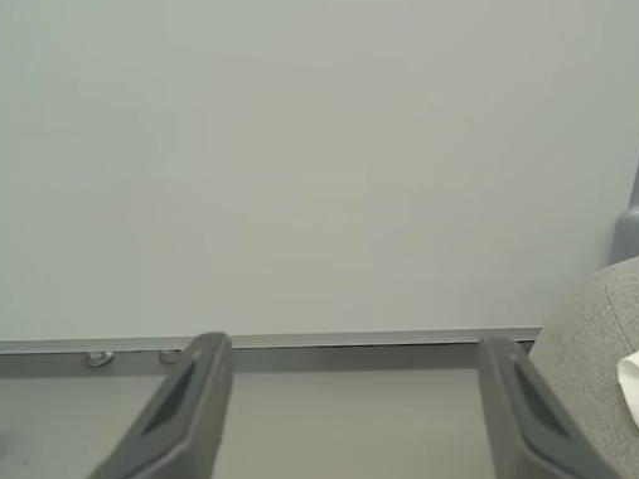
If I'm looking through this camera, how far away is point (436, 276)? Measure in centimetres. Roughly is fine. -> 70 centimetres
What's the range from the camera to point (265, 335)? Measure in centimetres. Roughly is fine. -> 75 centimetres
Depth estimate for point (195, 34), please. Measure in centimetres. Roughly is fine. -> 58 centimetres
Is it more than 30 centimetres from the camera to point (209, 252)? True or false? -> True
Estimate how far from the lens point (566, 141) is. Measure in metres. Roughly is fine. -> 0.61 metres
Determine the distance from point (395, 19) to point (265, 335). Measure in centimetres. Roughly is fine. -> 39 centimetres
